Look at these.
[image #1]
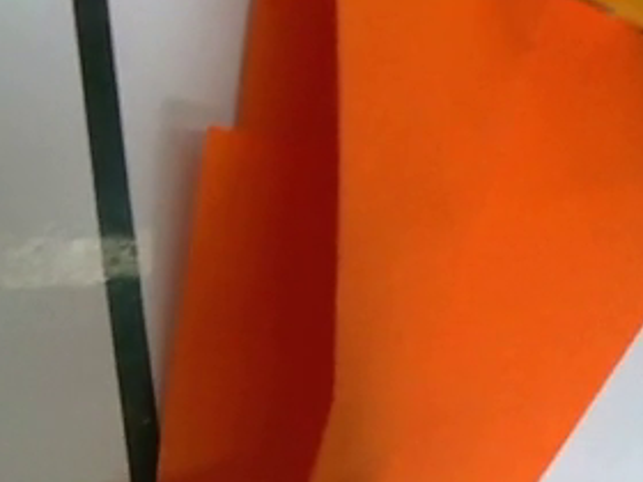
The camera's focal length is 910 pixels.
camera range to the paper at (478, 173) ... 0.13 m
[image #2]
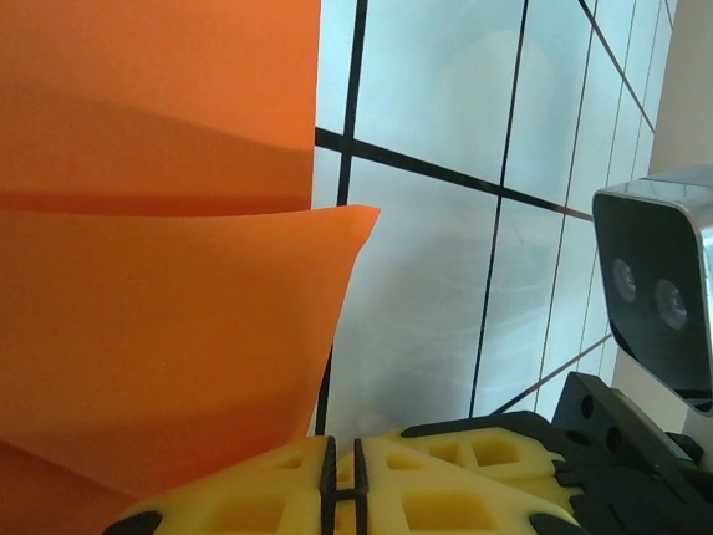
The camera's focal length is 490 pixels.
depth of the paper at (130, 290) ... 0.07 m
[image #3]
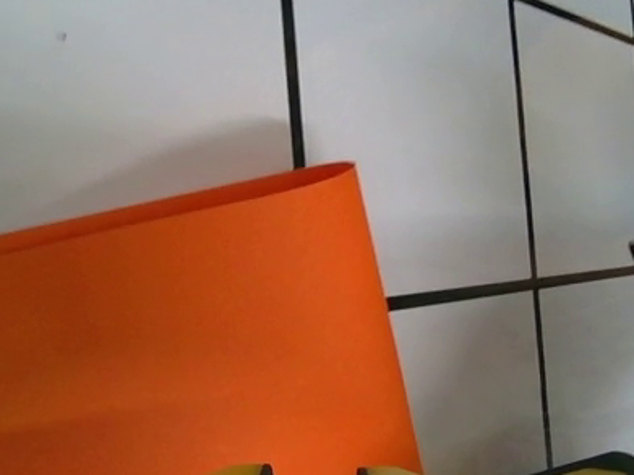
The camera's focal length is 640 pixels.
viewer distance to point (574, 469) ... 0.18 m
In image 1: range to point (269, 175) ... 0.11 m
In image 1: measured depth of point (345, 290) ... 0.12 m
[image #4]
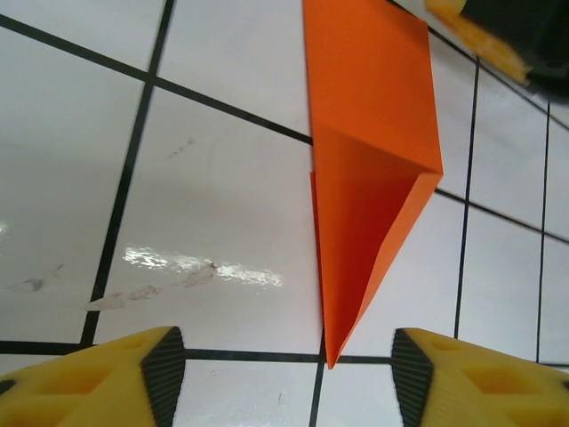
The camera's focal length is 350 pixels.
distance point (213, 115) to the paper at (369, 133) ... 0.09 m
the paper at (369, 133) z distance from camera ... 0.19 m
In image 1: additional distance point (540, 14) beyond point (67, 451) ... 0.04 m
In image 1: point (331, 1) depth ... 0.12 m
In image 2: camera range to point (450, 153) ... 0.16 m
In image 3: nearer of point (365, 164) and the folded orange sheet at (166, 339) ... the folded orange sheet at (166, 339)
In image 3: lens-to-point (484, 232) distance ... 0.20 m
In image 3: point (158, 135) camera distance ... 0.13 m
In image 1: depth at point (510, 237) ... 0.14 m
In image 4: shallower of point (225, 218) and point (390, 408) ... point (225, 218)
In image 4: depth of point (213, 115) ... 0.15 m
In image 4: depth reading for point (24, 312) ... 0.11 m
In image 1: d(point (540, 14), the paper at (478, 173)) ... 0.03 m
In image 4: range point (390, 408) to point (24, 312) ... 0.17 m
